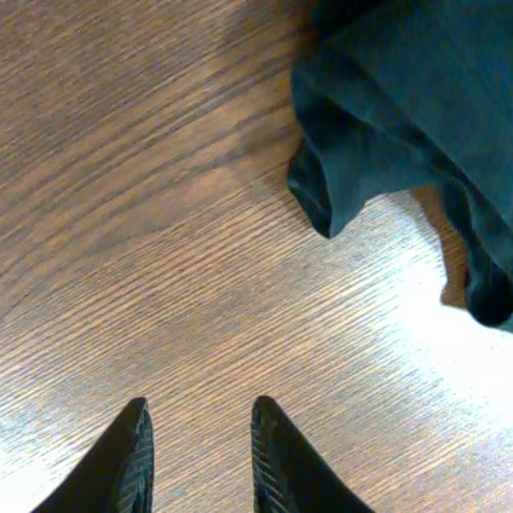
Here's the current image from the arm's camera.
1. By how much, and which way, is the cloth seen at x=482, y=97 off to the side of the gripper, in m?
0.090 m right or so.
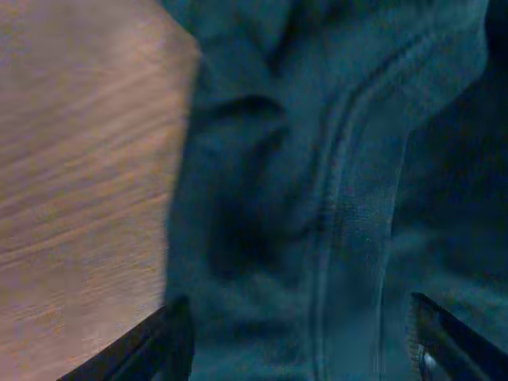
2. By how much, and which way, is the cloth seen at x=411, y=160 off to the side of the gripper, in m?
0.037 m right or so.
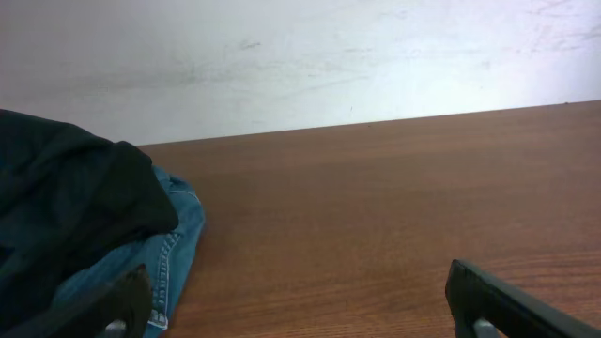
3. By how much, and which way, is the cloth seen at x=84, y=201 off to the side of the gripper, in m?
0.160 m left or so.
